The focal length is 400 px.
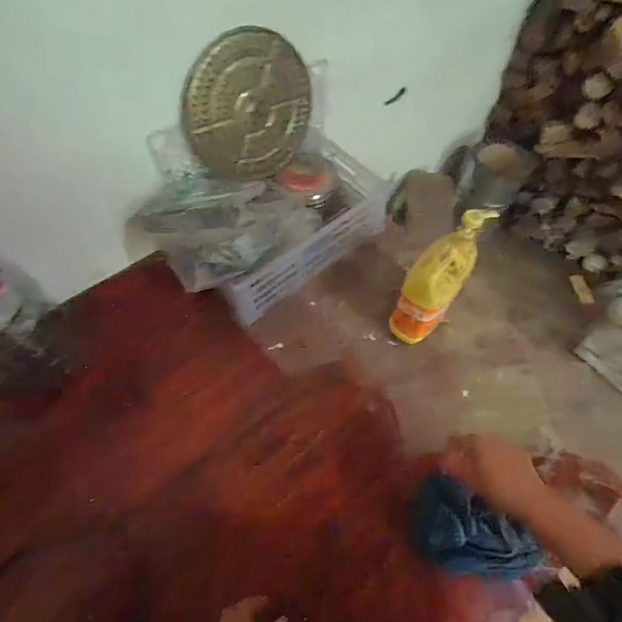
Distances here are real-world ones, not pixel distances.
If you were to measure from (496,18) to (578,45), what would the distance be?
0.955 ft

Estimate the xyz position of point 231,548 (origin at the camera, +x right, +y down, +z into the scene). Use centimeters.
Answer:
(-12.1, 36.1, 61.1)

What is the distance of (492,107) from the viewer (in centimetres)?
145.1

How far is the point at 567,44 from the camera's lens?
116.0 cm

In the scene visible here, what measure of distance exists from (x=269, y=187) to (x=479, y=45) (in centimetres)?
102.7

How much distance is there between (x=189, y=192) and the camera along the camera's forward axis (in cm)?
78.4

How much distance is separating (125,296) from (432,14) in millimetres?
1288

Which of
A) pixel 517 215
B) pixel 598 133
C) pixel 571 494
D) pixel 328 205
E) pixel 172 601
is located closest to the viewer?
pixel 172 601

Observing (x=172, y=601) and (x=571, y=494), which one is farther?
(x=571, y=494)

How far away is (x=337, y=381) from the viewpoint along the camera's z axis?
2.484 ft

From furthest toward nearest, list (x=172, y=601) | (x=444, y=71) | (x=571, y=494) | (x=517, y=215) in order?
(x=517, y=215)
(x=444, y=71)
(x=571, y=494)
(x=172, y=601)

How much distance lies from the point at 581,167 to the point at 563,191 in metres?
0.09

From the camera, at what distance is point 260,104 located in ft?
2.51

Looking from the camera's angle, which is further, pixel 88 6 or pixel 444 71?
pixel 444 71

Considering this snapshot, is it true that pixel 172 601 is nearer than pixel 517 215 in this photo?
Yes

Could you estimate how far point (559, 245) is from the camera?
1.51 metres

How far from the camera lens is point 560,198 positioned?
55.46 inches

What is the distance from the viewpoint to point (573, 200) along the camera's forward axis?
4.554 feet

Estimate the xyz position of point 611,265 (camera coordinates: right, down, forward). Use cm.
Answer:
(106.2, -16.2, 141.9)

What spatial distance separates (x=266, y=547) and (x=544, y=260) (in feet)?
4.85

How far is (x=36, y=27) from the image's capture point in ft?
2.03

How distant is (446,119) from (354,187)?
83.2 centimetres

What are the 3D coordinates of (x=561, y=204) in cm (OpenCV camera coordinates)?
(88.4, -37.5, 141.8)
